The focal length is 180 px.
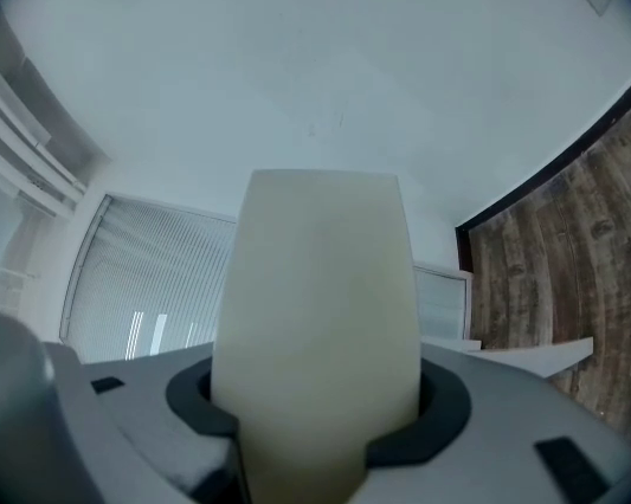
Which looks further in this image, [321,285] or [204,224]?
[204,224]

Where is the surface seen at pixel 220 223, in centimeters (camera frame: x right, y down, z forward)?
(-45.3, -13.6, 79.2)

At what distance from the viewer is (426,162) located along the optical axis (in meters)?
0.579

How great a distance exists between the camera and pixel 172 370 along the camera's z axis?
0.051 meters

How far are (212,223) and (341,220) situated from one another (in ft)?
2.877

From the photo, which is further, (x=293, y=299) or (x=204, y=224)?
(x=204, y=224)

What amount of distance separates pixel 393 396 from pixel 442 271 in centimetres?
93.3

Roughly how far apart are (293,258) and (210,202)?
0.950 m

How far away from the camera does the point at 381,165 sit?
0.623 m

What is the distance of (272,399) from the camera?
5.9 cm

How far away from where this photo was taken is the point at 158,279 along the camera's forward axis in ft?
2.258

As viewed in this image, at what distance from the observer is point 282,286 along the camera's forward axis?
0.075m

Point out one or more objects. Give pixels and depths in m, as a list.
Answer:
- board (317, 317): 0.072 m

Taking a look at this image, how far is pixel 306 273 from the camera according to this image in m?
0.077

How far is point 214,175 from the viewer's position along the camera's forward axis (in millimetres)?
713

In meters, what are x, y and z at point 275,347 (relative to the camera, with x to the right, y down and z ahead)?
(-0.016, 0.038, 0.067)

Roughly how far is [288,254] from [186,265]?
2.852ft

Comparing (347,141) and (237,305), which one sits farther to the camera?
(347,141)
